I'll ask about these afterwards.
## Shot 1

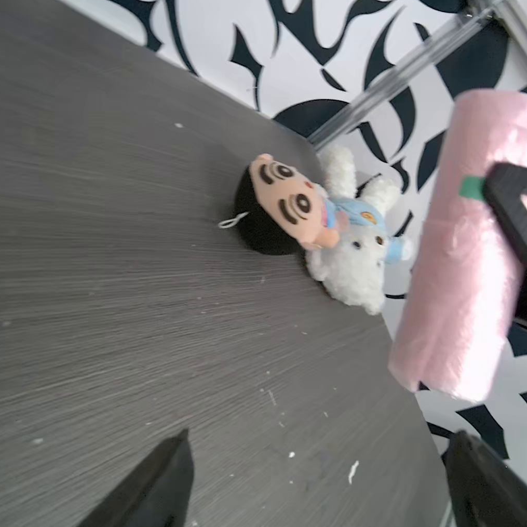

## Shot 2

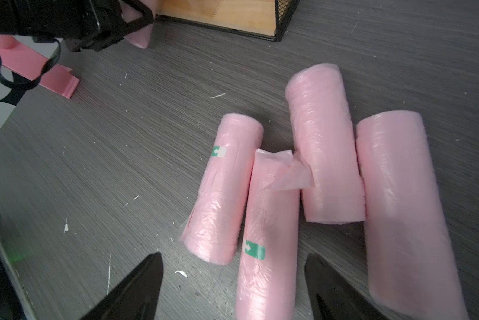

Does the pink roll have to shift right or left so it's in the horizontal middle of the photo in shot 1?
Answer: left
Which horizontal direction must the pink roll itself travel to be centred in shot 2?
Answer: left
